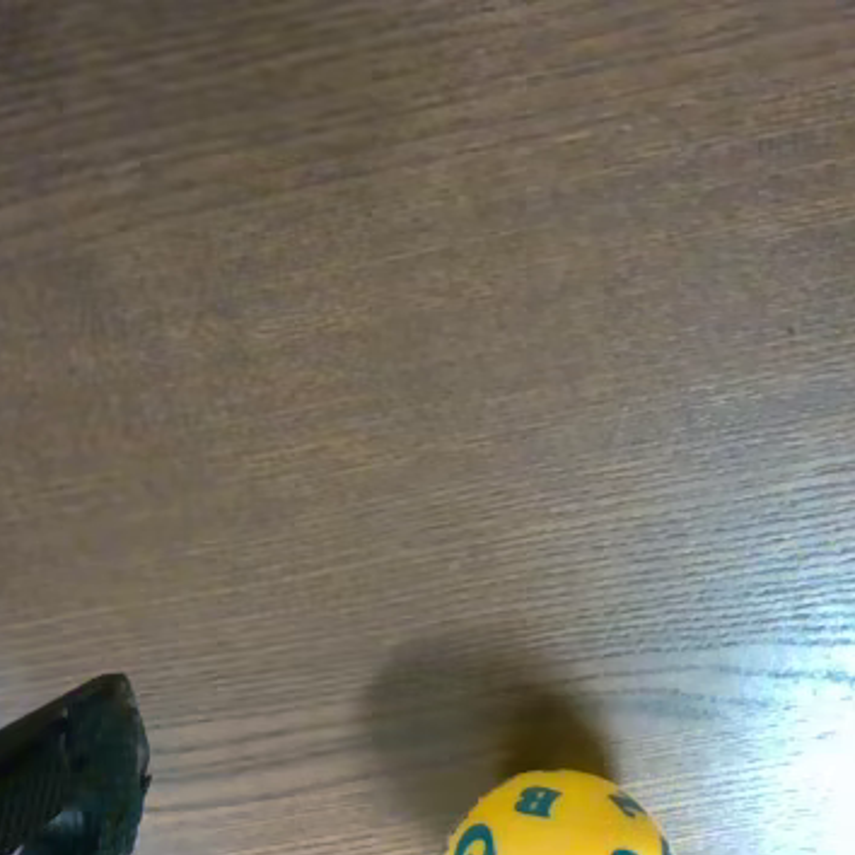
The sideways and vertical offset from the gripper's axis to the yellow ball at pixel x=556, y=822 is 0.9 centimetres to the right and 9.7 centimetres down.
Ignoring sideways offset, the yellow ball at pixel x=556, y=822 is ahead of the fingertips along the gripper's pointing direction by 6.4 centimetres.
